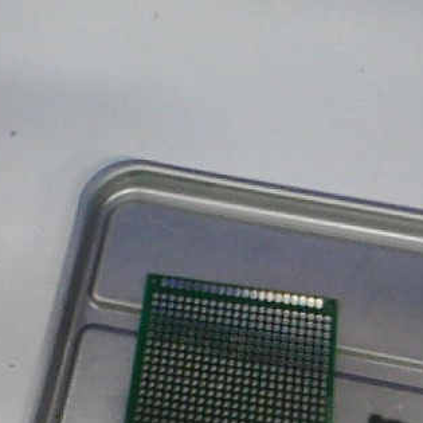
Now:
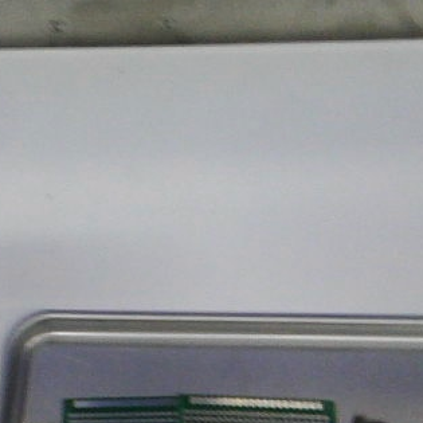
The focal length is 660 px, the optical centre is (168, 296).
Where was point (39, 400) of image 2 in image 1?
[115, 267]
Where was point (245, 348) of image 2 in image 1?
[378, 249]
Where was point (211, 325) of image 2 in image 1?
[341, 214]
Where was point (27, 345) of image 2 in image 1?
[110, 199]
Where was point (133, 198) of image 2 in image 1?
[260, 34]
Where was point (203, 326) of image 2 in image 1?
[330, 214]
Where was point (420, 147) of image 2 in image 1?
out of view
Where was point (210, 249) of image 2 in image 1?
[349, 117]
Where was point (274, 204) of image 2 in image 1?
out of view
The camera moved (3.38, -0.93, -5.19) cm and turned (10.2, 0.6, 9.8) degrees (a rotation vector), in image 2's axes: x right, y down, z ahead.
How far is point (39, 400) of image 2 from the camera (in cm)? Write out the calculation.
Same point in image 1: (115, 267)
Lens distortion: small
Corrected for the turn = (115, 267) rotated by (-10.2, -0.6, -9.8) degrees = (113, 395)
Shift in x = 113 - 39 = 74 px
Pixels from centre = 113 - 168 = -55 px
Depth = (focal length * move right - pixels from centre * move ahead) / shift = (660 * 3.38 - (-55) * (-5.19)) / 74 = (2230.8 - 285.45) / 74 = 1945.35 / 74 = 26.3 cm
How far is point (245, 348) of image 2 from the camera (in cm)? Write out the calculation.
Same point in image 1: (378, 249)
Lens distortion: small
Corrected for the turn = (378, 249) rotated by (-10.2, -0.6, -9.8) degrees = (369, 332)
Shift in x = 369 - 245 = 124 px
Pixels from centre = 369 - 168 = 201 px
Depth = (focal length * move right - pixels from centre * move ahead) / shift = (660 * 3.38 - 201 * (-5.19)) / 124 = (2230.8 - (-1043.19)) / 124 = 3273.99 / 124 = 26.4 cm
